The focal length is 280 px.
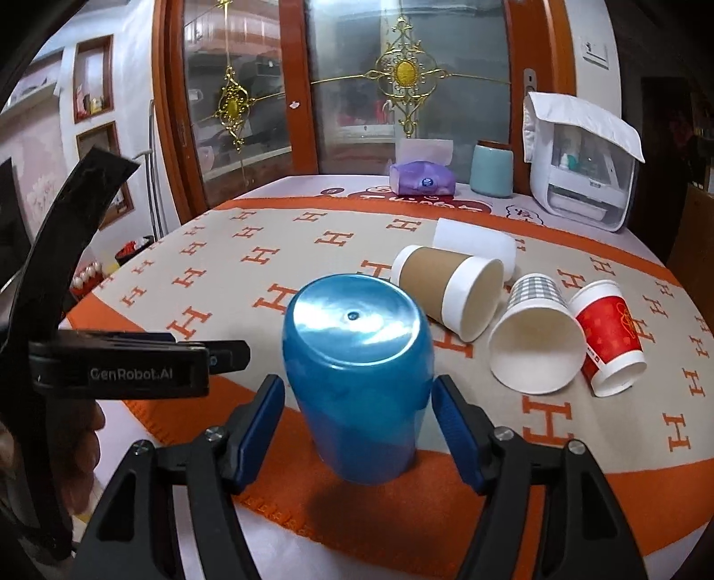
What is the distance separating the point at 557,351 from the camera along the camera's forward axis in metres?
0.15

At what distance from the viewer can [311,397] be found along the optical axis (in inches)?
3.57

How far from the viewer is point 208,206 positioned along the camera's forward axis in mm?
1150

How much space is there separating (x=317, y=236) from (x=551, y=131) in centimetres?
52.6

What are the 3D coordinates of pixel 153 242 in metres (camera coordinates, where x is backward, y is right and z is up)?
(-1.152, -1.112, 0.354)

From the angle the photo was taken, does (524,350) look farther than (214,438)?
Yes

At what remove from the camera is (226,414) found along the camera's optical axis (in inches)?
6.70

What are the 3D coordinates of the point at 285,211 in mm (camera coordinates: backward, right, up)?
(-508, -144, 191)

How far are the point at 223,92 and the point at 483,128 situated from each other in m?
0.96

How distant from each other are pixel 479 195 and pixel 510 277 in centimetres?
42.1

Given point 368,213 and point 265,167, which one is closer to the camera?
point 368,213

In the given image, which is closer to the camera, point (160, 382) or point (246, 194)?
point (160, 382)

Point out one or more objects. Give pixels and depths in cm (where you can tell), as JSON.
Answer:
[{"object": "brown-sleeved paper cup", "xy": [446, 285], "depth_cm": 19.0}, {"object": "worktop", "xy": [632, 495]}, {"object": "blue cup", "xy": [359, 374], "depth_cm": 8.1}, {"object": "table", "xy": [276, 250], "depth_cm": 36.9}]

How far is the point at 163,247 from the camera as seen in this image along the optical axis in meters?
0.45

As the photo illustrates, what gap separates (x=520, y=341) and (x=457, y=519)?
125 millimetres

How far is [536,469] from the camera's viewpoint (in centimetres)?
6.1

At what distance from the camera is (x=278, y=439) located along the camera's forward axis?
0.16m

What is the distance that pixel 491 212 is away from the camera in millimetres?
470
